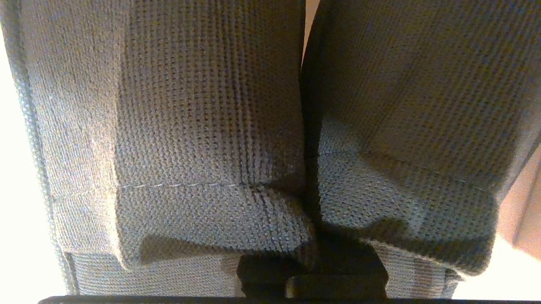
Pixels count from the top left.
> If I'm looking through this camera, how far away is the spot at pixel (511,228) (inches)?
8.7 in
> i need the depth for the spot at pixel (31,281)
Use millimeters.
284 mm
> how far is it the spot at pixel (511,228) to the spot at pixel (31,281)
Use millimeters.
460 mm
